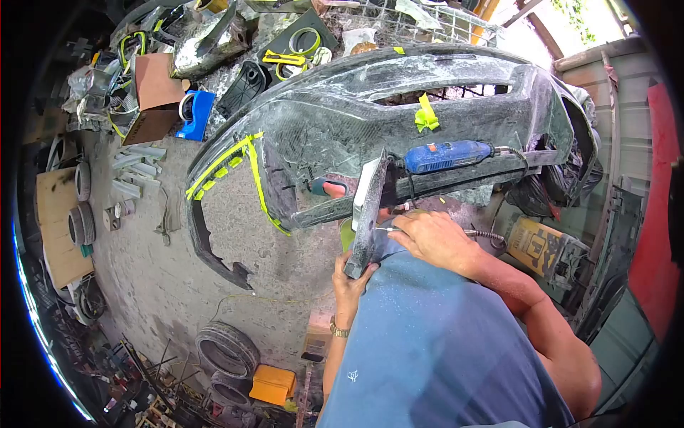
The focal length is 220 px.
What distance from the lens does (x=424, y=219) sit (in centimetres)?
30.8

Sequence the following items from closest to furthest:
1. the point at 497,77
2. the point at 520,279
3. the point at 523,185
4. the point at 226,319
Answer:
the point at 520,279 < the point at 497,77 < the point at 523,185 < the point at 226,319

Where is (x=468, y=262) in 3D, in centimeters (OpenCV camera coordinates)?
(16.6, 7.0, 27.6)

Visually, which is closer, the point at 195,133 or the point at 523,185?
the point at 195,133

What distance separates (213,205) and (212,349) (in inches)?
67.13

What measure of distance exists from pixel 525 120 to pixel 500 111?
0.100 m

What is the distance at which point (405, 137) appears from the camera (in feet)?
1.244

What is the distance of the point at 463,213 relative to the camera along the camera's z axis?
1.380 metres

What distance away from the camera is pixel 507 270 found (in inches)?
10.81

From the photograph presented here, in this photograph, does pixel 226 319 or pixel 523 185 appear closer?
pixel 523 185

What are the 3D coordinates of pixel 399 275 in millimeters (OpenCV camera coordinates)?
(80, 105, 354)

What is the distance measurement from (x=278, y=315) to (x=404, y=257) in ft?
5.310

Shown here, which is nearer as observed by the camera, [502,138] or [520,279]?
[520,279]

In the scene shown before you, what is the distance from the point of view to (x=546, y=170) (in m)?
0.977

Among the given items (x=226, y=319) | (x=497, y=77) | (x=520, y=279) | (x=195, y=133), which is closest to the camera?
(x=520, y=279)

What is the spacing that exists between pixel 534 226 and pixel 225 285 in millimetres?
2469

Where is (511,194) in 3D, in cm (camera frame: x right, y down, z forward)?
(114.8, -13.1, 127.2)

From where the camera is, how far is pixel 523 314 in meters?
0.267

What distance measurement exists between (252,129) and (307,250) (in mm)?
1140

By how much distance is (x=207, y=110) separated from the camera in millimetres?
516

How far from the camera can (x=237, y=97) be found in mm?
514

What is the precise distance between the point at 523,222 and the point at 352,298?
1512mm

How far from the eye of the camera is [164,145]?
4.398 ft
